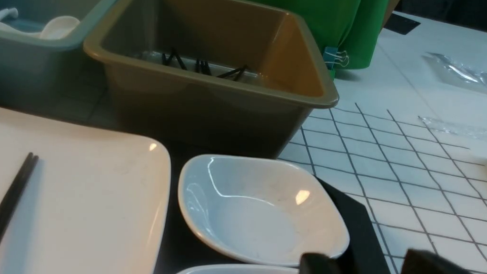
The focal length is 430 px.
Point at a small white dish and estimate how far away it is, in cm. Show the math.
Position in the image: (261, 214)
Edges: (179, 203), (342, 218)
Apparent span = √((342 − 179)² + (218 − 203)²) = 164 px
True span ≈ 13.1 cm
Depth = focal length × true span / apparent span = 430 × 13.1 / 164 = 34.3 cm
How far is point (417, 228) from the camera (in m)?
0.417
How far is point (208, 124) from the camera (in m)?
0.411
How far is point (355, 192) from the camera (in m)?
0.446
